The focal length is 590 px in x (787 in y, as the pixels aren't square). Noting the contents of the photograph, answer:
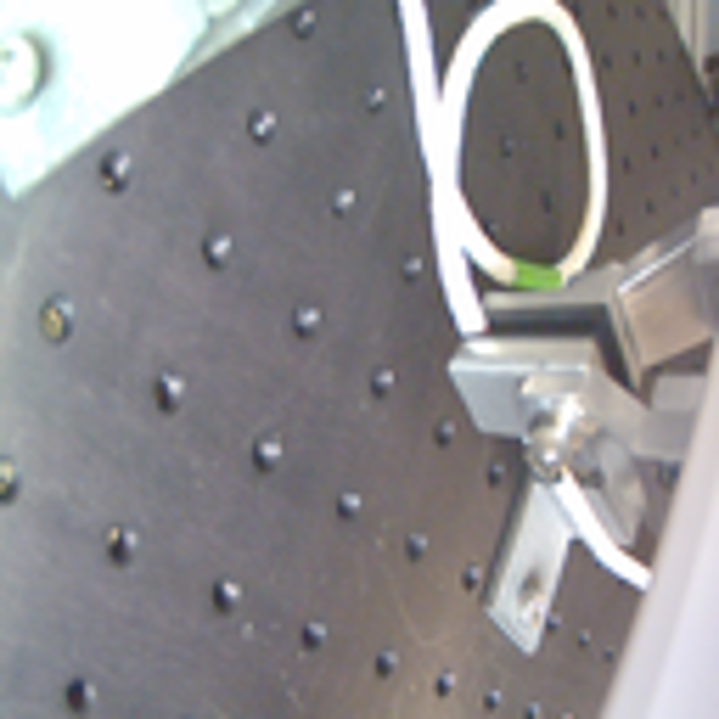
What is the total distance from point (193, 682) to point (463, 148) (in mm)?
127

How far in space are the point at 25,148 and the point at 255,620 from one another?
85mm

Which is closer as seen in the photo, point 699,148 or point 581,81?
point 581,81

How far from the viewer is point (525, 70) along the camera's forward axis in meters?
0.186

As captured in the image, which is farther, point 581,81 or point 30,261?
point 581,81

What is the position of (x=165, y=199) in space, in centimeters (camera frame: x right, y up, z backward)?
(-3.8, 2.4, -11.2)

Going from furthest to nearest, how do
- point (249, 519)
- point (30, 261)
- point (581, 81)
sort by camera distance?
point (581, 81), point (249, 519), point (30, 261)

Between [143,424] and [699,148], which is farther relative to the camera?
[699,148]

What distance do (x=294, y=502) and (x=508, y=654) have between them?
9.0 centimetres

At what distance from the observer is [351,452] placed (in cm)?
13.8

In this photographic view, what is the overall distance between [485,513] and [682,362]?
0.509 ft

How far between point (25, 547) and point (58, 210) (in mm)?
47

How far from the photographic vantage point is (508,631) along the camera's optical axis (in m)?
0.173

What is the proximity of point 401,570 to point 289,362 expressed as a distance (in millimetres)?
51

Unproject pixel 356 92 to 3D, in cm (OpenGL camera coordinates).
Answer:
(0.1, 5.0, -14.2)

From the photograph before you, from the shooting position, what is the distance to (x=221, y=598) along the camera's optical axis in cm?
11.8

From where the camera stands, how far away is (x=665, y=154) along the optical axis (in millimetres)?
257

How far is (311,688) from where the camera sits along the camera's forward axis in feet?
0.428

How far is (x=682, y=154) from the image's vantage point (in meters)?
0.272

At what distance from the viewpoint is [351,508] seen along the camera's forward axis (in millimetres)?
139

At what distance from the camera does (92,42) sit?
0.318ft

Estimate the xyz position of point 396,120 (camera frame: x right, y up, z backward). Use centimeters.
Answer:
(1.1, 4.7, -14.9)

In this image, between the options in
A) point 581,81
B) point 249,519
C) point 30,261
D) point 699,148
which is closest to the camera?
point 30,261
